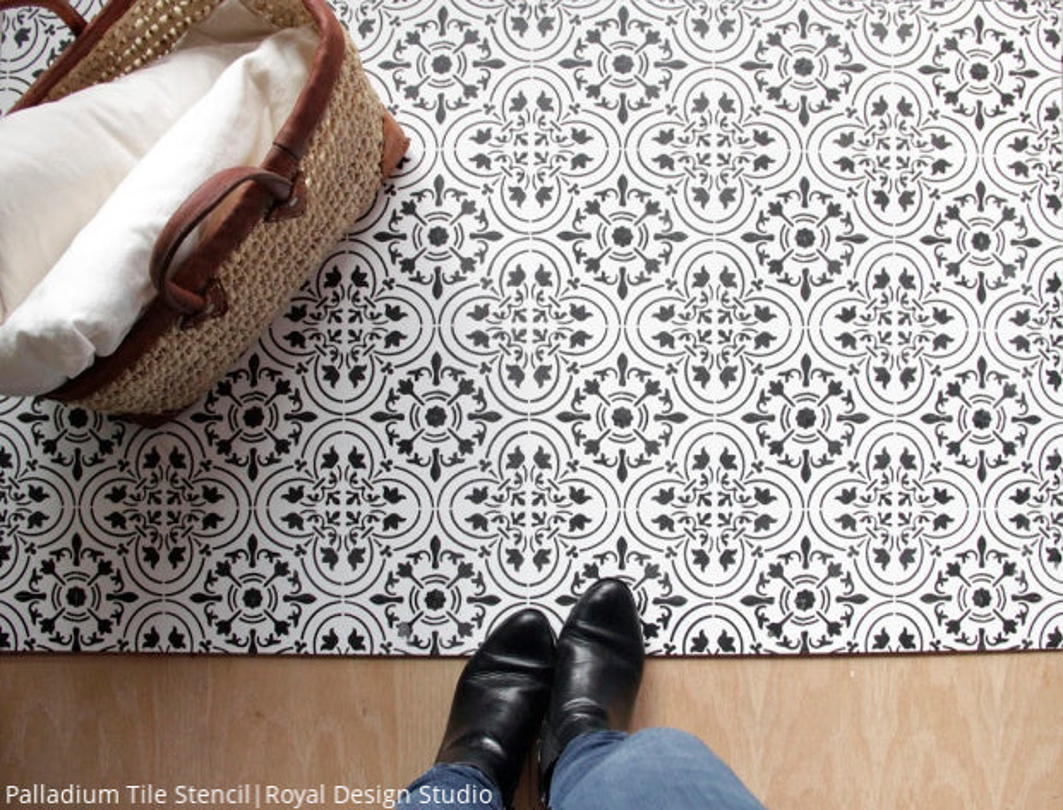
So how far away from us is the black ankle boot at (x=592, y=671) in this picture (m)? Number only.
1.3
Can you see whether the leather basket handle at (x=198, y=215) or the point at (x=343, y=484) is farther from the camera?
point at (x=343, y=484)
camera to the point at (x=762, y=675) distance pls
[m] Number only.
1.4
How far from the camera would you say the point at (x=822, y=675) is (m)? Number only.
1.4
In this picture, how far from the camera is the point at (x=312, y=282) (m)? Number only.
1.4
Compute the norm of the vector from the black ankle boot at (x=592, y=671) to the leather basket handle at (x=198, y=215). [m] Number only.
0.6
dist the point at (x=343, y=484) to the point at (x=762, y=675) (m)? Number only.
0.5
